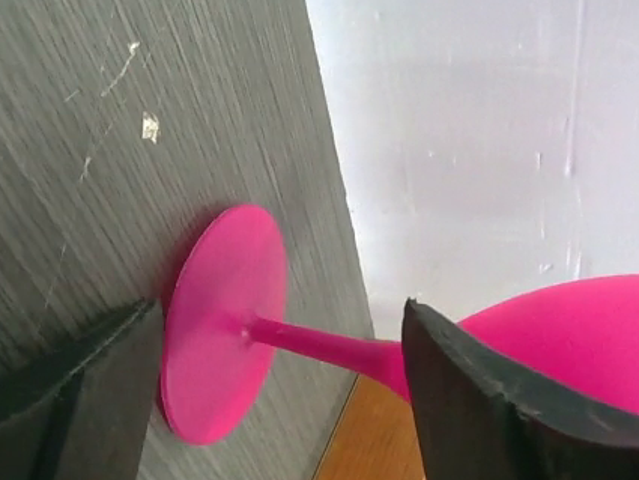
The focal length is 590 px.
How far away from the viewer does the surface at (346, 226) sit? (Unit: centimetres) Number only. 28.6
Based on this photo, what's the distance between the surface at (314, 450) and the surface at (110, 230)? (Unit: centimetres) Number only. 17.6
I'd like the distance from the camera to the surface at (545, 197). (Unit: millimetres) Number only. 282
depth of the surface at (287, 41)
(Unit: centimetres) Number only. 21.0
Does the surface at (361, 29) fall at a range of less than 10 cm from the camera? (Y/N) N
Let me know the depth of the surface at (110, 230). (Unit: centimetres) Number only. 13.5
